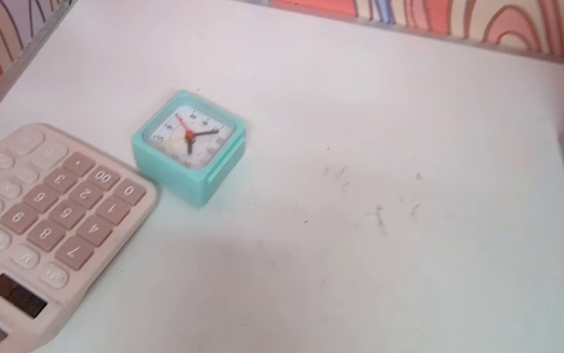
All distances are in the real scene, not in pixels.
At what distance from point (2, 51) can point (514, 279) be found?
479mm

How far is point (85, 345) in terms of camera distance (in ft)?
0.681

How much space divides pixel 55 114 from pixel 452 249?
31.0 centimetres

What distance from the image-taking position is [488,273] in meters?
0.271

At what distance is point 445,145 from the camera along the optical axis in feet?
1.082

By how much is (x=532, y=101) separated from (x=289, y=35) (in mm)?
223

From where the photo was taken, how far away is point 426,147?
32.6 cm

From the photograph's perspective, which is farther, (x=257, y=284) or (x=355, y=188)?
(x=355, y=188)

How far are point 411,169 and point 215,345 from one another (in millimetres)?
191

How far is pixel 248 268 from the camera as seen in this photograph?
0.813ft

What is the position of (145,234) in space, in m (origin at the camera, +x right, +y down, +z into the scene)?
(-0.092, 0.036, 0.250)

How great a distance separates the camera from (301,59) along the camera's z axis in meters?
0.367

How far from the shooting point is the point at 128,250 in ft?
0.795

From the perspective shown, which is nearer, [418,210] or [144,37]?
[418,210]

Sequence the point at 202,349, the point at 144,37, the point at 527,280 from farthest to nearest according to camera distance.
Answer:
the point at 144,37 > the point at 527,280 > the point at 202,349

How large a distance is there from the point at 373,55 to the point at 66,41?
0.935 feet

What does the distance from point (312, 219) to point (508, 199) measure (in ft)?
0.490

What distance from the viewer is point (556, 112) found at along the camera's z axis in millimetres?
368

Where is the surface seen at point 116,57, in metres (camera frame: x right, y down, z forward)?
(-0.150, -0.099, 0.337)

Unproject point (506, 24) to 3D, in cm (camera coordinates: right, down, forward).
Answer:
(22.4, -14.3, 42.9)

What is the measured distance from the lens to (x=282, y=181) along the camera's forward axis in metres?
0.289

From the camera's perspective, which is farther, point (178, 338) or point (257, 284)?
point (257, 284)

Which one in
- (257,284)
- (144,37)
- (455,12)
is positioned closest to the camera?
(257,284)
